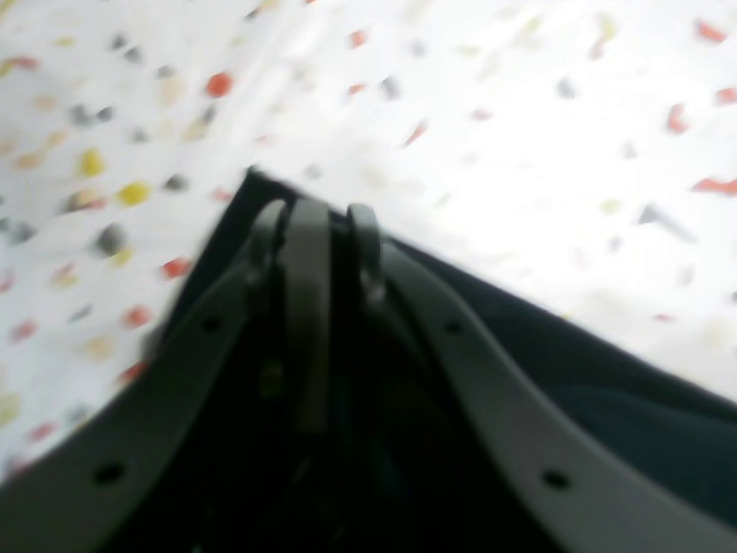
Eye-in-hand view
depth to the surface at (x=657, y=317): 8.5 inches
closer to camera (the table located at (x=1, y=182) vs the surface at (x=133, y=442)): The surface at (x=133, y=442)
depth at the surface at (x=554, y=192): 8.7 inches
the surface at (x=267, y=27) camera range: 9.0 inches
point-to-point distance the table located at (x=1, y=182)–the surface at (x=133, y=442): 9.1 inches
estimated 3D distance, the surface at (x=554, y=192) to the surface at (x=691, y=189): 2.1 inches
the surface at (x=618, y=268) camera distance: 8.6 inches
